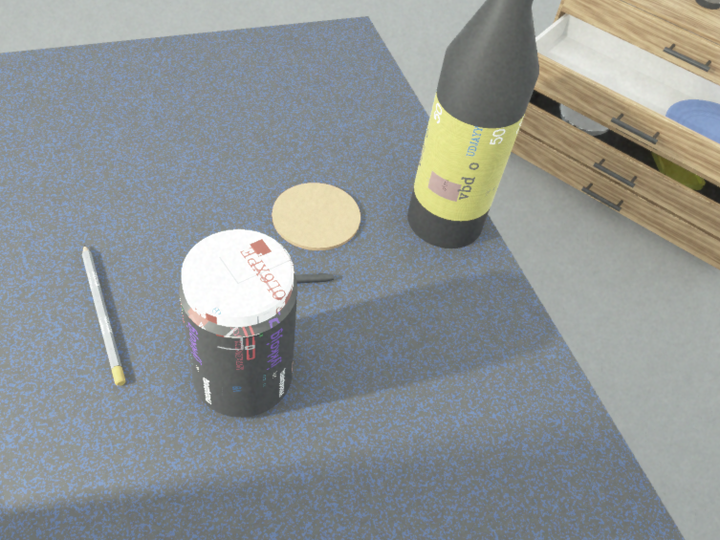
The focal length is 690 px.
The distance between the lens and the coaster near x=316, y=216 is 67.1 cm.
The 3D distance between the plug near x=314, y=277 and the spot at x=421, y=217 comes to 12.0 cm.
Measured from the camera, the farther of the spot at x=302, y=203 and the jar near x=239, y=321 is the spot at x=302, y=203.
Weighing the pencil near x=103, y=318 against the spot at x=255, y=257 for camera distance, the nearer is the spot at x=255, y=257.
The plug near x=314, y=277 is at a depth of 62.1 cm.
